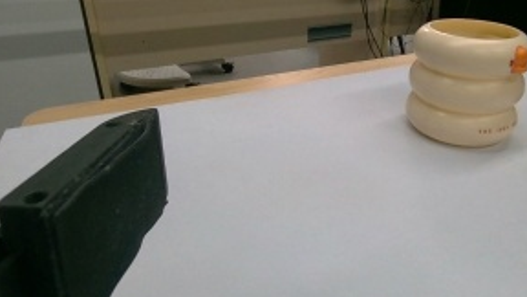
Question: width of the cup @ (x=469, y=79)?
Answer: 10.0 cm

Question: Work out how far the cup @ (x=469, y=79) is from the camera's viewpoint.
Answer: 33.3 cm

